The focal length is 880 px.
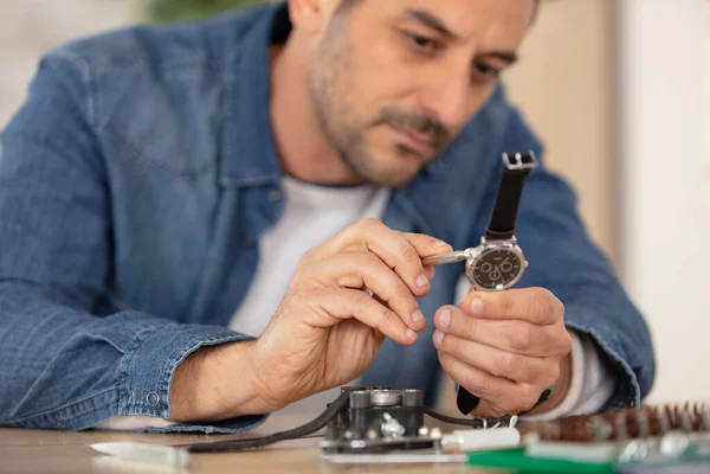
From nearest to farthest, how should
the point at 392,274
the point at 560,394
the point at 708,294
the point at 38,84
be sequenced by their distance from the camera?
the point at 392,274
the point at 560,394
the point at 38,84
the point at 708,294

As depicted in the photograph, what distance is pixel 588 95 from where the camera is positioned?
3.54 metres

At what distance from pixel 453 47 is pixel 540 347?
2.05 ft

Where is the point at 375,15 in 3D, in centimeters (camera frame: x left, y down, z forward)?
(-4, -39, 155)

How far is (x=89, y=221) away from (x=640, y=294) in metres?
2.46

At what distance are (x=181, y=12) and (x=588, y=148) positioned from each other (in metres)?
1.67

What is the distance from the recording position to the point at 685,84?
337cm

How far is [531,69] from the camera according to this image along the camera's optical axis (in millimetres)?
3529

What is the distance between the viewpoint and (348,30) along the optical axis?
161 cm

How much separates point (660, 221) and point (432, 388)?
1.93 m

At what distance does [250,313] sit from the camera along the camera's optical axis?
5.42 feet

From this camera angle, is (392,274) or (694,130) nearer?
(392,274)

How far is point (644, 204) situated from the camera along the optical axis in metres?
3.40

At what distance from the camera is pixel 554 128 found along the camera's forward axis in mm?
3576

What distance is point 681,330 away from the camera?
3.33 metres

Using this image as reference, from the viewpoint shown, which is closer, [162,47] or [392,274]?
[392,274]

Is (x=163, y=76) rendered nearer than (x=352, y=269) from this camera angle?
No

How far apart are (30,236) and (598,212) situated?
2635 mm

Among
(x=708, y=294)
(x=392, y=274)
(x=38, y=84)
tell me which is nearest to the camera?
(x=392, y=274)

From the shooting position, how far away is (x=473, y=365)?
3.46 ft

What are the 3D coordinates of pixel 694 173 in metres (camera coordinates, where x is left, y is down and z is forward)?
(-1.28, -0.24, 3.34)

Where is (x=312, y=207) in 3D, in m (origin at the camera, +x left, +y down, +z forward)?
(0.08, -0.06, 1.77)

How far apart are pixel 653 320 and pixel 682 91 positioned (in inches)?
34.7
